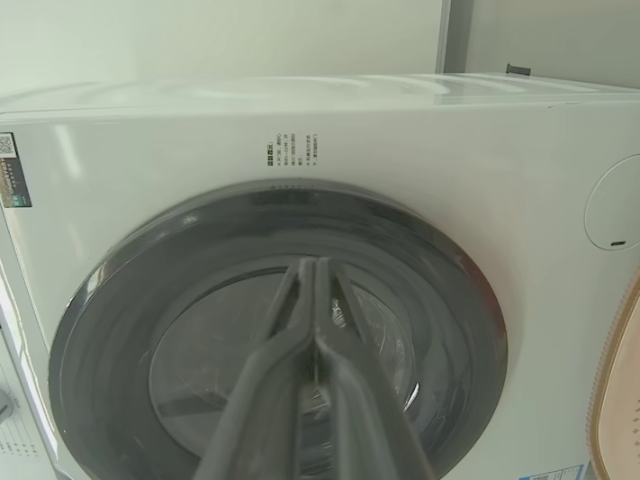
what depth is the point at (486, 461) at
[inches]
23.6in

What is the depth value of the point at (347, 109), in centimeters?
41.1cm

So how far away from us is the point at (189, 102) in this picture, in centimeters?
43.2cm

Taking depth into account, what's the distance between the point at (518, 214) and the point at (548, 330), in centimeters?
16.2cm

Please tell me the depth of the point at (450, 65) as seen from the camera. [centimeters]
99.5cm

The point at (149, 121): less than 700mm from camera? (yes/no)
yes

